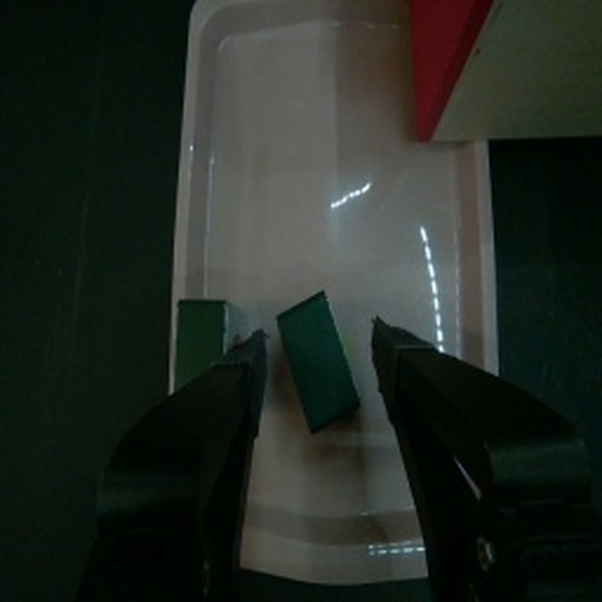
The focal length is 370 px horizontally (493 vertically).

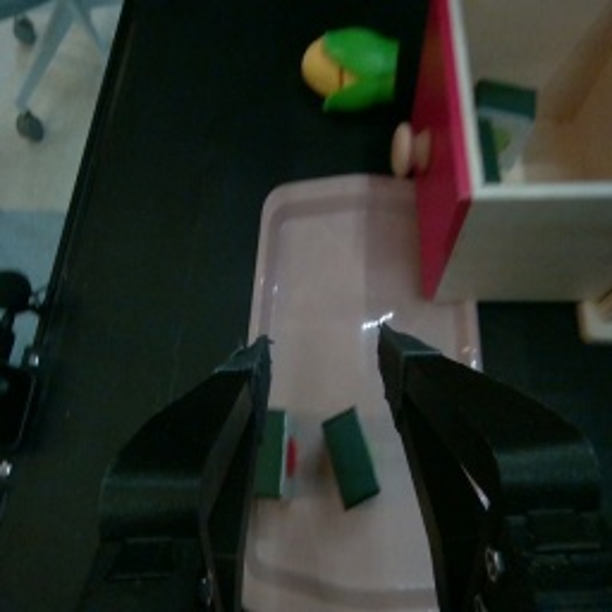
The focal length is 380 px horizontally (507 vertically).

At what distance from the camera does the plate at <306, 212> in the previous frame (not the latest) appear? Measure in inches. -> 7.3 in or so.
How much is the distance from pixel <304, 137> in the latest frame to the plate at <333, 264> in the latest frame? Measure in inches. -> Around 3.9 in.
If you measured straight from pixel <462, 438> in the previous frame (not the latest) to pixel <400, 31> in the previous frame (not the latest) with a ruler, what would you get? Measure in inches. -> I get 6.8 in.
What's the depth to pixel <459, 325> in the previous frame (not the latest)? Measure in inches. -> Depth: 6.8 in.
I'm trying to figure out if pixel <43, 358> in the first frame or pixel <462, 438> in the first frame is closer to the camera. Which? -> Pixel <462, 438> in the first frame is closest.
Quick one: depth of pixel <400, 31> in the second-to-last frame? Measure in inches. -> Looks like 7.6 in.
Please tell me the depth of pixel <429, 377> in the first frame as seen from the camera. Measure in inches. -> Pixel <429, 377> in the first frame sits about 3.9 in away.
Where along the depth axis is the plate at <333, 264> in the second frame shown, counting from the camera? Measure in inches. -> 10.8 in from the camera.
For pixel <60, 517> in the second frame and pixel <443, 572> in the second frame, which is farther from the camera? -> I think pixel <60, 517> in the second frame.
